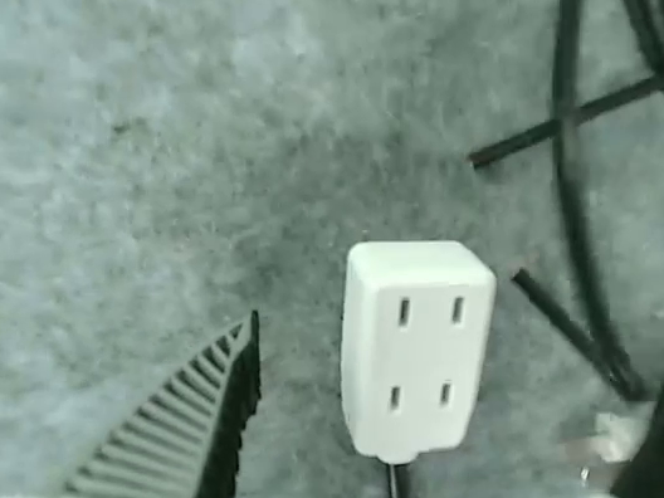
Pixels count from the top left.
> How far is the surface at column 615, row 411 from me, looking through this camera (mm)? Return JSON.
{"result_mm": 161}
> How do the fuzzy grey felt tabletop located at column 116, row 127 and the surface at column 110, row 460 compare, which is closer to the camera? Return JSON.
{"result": "surface at column 110, row 460"}
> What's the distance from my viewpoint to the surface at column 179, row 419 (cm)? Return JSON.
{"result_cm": 9.1}
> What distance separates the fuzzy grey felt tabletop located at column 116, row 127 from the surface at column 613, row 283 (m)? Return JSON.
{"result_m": 0.133}
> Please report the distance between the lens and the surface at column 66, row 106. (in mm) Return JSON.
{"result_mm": 125}
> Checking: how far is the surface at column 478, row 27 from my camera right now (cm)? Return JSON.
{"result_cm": 13.7}
